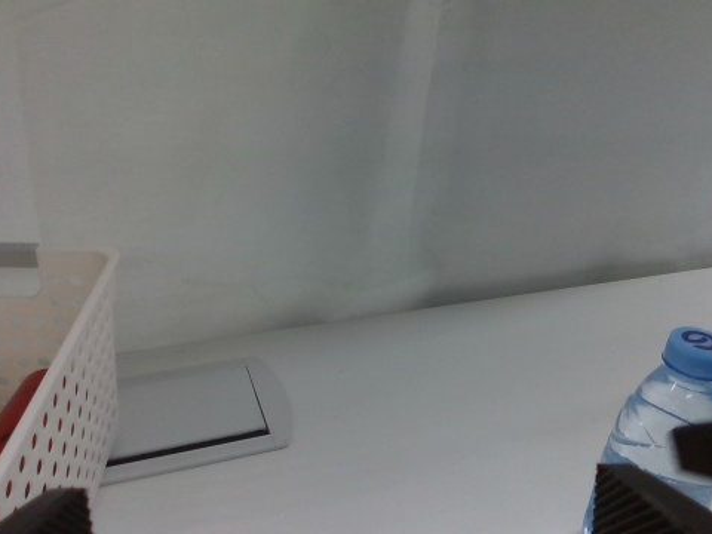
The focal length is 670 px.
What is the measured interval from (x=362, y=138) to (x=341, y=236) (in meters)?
0.10

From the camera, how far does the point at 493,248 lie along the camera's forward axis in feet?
2.28

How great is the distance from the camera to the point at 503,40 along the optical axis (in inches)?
22.49

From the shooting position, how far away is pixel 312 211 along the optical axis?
1.963 feet

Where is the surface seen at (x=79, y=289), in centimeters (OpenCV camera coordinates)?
(-19.2, 1.6, 47.6)

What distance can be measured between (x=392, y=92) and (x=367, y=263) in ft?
0.55

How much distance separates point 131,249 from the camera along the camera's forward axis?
559 mm

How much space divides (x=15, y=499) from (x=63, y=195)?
29.7cm

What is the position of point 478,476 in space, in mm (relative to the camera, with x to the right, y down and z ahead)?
(84, 145, 461)

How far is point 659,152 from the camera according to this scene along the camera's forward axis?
27.77 inches

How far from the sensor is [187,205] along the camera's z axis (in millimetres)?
556

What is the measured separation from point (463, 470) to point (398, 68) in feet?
1.05

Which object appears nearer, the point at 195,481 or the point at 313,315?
the point at 195,481

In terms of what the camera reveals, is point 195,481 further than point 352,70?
No

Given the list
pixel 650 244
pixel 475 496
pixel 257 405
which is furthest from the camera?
pixel 650 244

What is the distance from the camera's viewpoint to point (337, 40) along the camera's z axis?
523 mm

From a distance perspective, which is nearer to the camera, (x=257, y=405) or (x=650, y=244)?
(x=257, y=405)

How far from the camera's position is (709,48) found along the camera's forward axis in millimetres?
655

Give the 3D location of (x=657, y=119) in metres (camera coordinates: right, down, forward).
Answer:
(0.307, -0.150, 0.680)

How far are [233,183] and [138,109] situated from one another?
0.09 metres

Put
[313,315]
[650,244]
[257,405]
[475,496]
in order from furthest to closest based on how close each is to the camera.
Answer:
[650,244], [313,315], [257,405], [475,496]

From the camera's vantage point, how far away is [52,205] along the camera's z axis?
521 mm

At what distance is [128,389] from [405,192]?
0.959 feet
